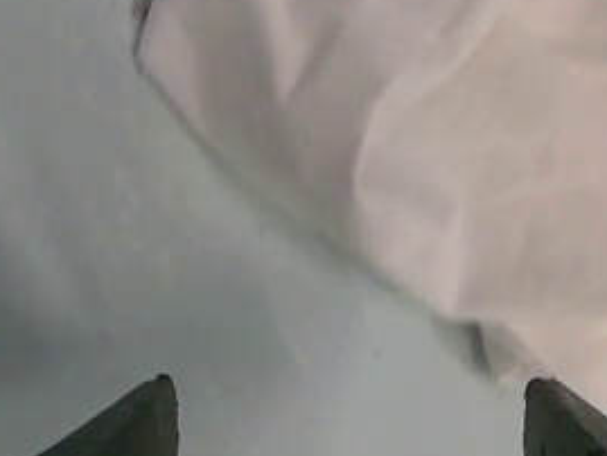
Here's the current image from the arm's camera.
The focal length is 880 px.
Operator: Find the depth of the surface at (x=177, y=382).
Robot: 16.8 cm
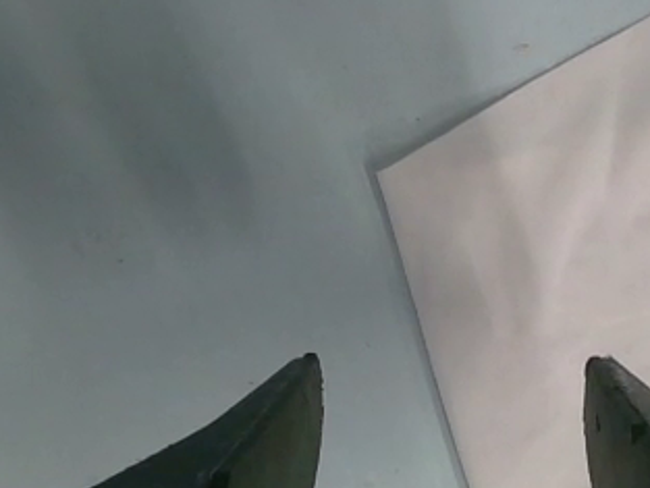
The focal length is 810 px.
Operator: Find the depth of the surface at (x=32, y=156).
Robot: 16.8 cm
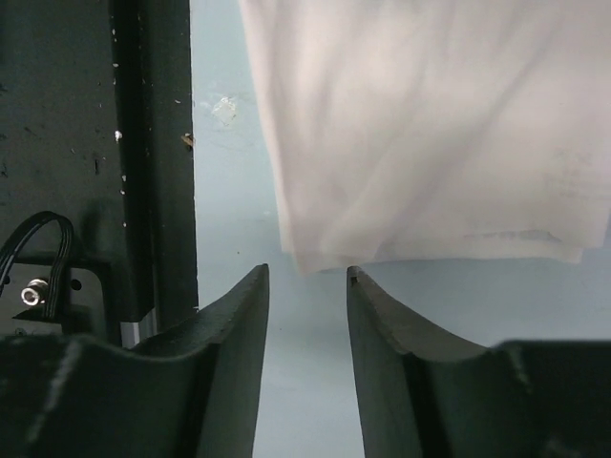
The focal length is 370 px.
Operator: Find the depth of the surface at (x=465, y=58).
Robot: 15.7 cm
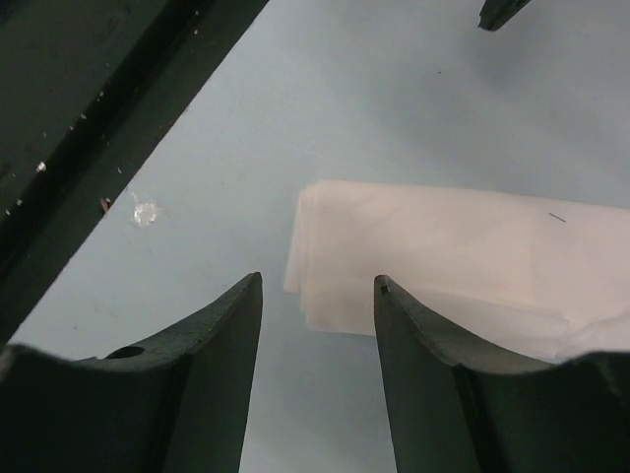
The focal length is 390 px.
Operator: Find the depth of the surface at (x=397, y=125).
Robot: 19.3 cm
